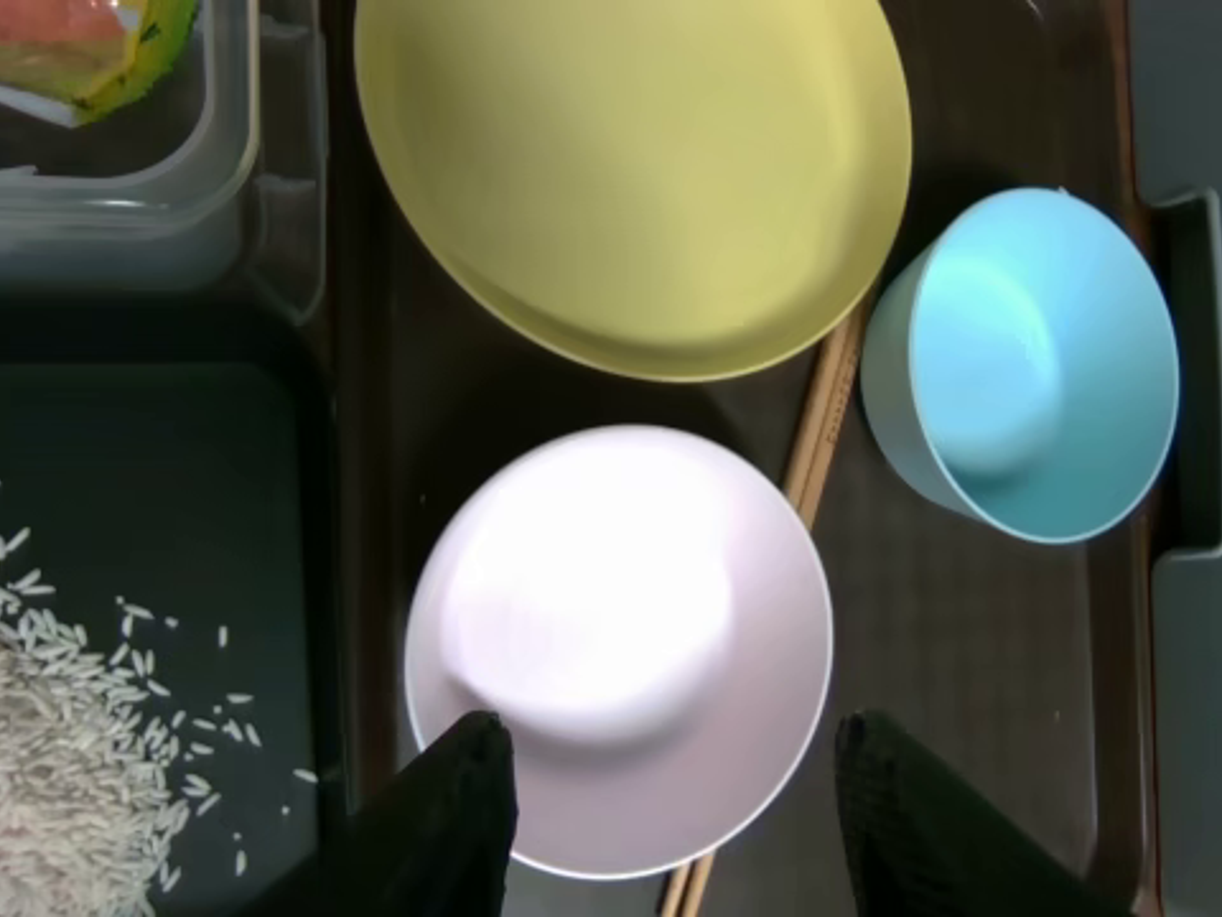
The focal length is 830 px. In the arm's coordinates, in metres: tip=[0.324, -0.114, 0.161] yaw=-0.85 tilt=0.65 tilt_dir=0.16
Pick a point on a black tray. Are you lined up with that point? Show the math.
Black tray: pixel (138, 411)
Where the gripper would land, going straight down: (467, 617)
Offset right in the image ≈ -0.086 m
Offset up in the image ≈ 0.055 m
Image right, in the arm's axes = (cos(yaw), sin(yaw)) = (cos(-0.85), sin(-0.85)) = (0.660, -0.751)
Image up, in the arm's axes = (-sin(yaw), cos(yaw)) = (0.751, 0.660)
Move = offset right · image right + offset up · image up = -0.086 · (0.660, -0.751) + 0.055 · (0.751, 0.660) = (-0.015, 0.101) m
New position = tip + move = (0.324, -0.114) + (-0.015, 0.101) = (0.309, -0.013) m
Distance to move = √((-0.015)² + 0.101²) = 0.102 m
Lined up (within 0.02 m)? 0.102 ≥ 0.02, so no
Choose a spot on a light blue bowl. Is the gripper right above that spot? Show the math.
Light blue bowl: pixel (1022, 340)
Where the gripper would land, going straight down: (467, 617)
Offset right in the image ≈ 0.214 m
Offset up in the image ≈ 0.101 m
Image right, in the arm's axes = (cos(yaw), sin(yaw)) = (cos(-0.85), sin(-0.85)) = (0.660, -0.751)
Image up, in the arm's axes = (-sin(yaw), cos(yaw)) = (0.751, 0.660)
Move = offset right · image right + offset up · image up = 0.214 · (0.660, -0.751) + 0.101 · (0.751, 0.660) = (0.217, -0.094) m
New position = tip + move = (0.324, -0.114) + (0.217, -0.094) = (0.541, -0.208) m
Distance to move = √(0.217² + (-0.094)²) = 0.236 m
Lined up (within 0.02 m)? 0.236 ≥ 0.02, so no
